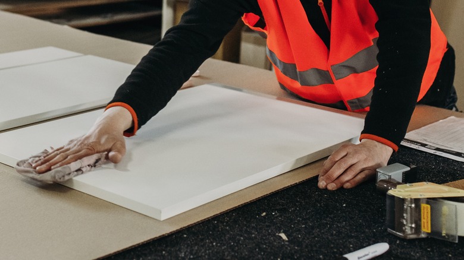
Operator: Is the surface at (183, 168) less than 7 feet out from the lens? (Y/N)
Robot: Y.
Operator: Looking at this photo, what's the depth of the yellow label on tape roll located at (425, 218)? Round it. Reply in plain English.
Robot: Seen from the camera, the yellow label on tape roll located at (425, 218) lies at a depth of 5 feet.
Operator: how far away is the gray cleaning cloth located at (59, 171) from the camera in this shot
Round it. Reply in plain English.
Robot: From the lens, the gray cleaning cloth located at (59, 171) is about 5 feet away.
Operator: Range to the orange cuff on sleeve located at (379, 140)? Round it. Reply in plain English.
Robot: Seen from the camera, the orange cuff on sleeve located at (379, 140) lies at a depth of 6 feet.
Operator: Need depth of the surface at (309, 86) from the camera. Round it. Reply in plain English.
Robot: In this image, the depth of the surface at (309, 86) is roughly 7 feet.
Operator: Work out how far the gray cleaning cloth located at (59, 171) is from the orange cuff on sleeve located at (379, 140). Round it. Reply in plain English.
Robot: The vector from the gray cleaning cloth located at (59, 171) to the orange cuff on sleeve located at (379, 140) has a length of 2 feet.
